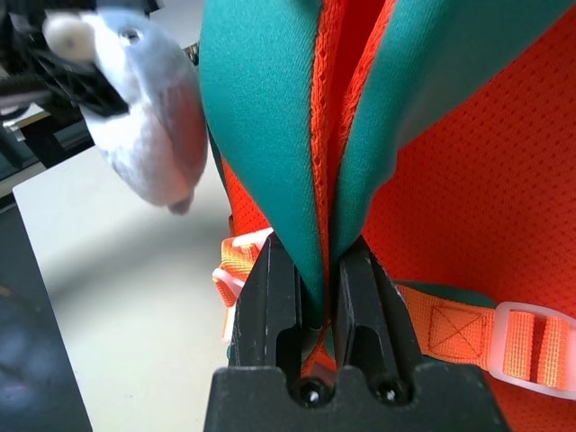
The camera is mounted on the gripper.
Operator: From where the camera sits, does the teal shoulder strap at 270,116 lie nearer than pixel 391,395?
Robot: No
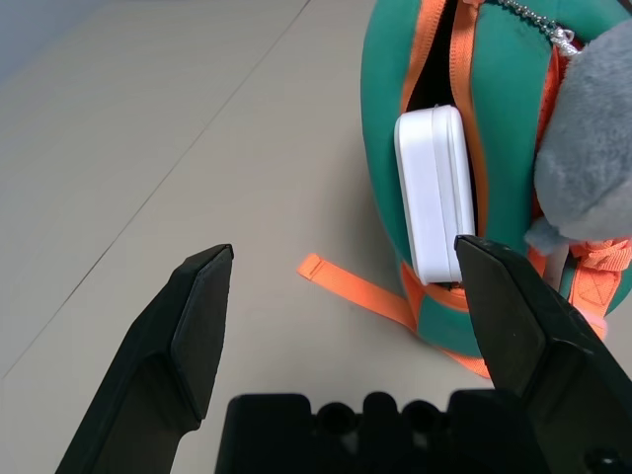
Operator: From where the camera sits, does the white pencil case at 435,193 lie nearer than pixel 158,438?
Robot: No
